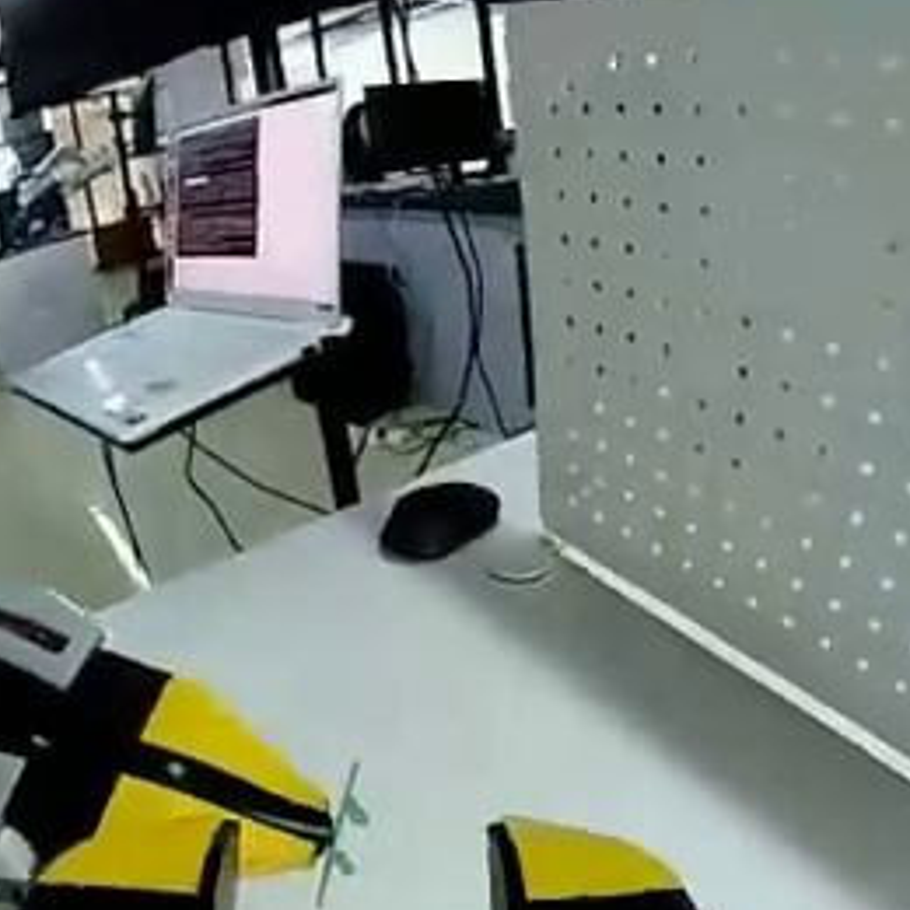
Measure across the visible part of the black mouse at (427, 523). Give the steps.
Physical size: about 8.4 cm
Opposite edges: (386, 523), (495, 523)
Size in the image = 495 - 386 = 109 px
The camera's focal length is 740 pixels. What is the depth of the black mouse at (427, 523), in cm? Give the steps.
Distance = focal length * physical size / size in the image = 740 * 8.4 / 109 = 57.0 cm
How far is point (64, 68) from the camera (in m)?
0.71
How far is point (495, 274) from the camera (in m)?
2.36
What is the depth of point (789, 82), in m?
0.24
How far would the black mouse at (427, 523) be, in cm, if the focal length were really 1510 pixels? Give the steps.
Distance = focal length * physical size / size in the image = 1510 * 8.4 / 109 = 116.4 cm
